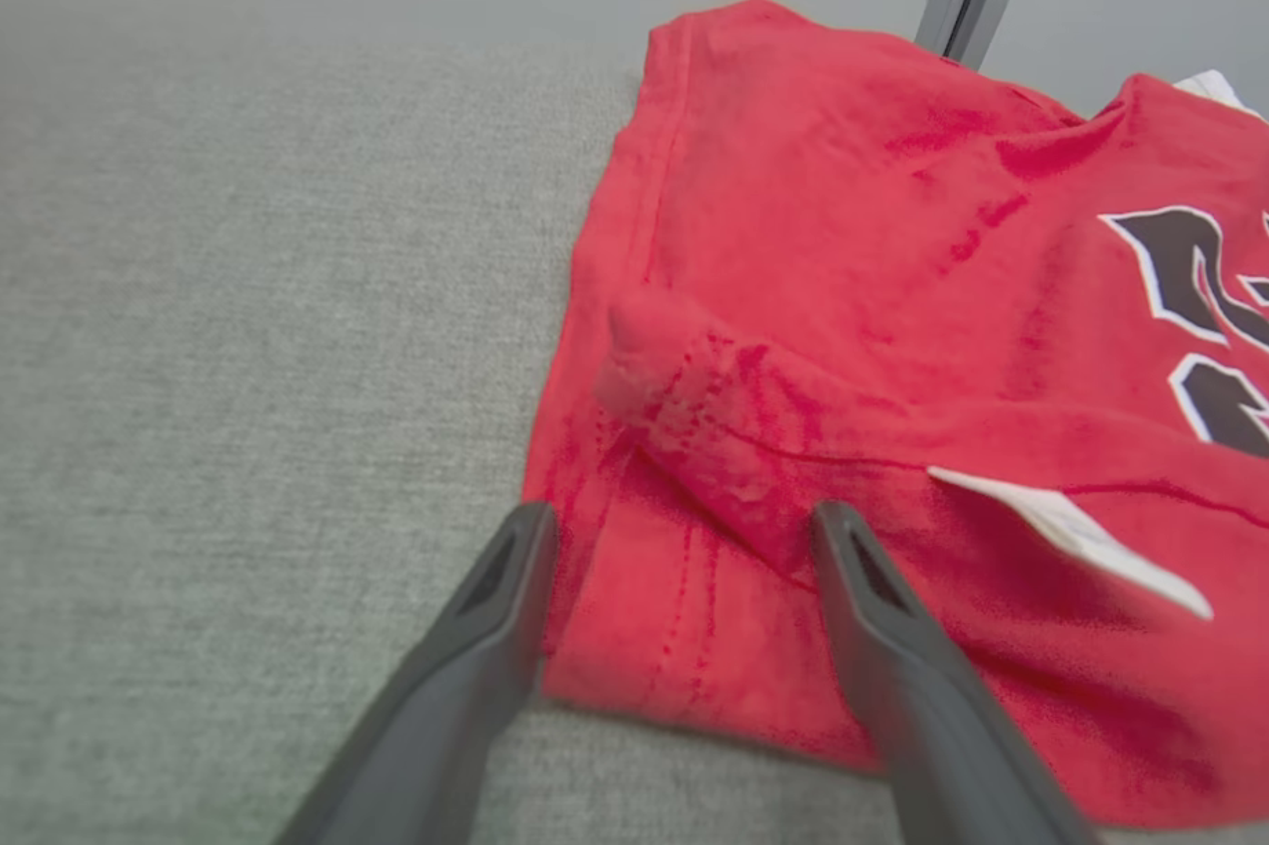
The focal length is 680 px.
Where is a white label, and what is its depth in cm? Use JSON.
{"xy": [1046, 510], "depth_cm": 10.4}
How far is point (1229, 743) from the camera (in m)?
0.091
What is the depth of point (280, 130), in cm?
17.9
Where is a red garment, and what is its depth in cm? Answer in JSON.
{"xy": [917, 272], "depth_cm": 16.5}
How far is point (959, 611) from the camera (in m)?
0.104
